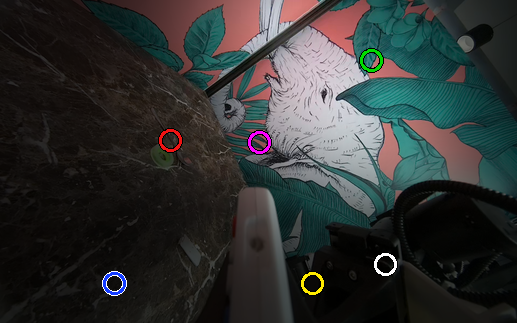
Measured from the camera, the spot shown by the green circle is 74.4 cm away.
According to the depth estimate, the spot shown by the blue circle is 22.8 cm from the camera.
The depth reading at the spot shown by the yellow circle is 17.1 cm.
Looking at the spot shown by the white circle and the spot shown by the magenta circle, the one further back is the spot shown by the magenta circle.
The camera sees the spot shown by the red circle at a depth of 46.4 cm.
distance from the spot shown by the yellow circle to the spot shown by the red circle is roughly 42.4 cm
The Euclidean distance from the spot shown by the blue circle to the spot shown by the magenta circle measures 71.4 cm.
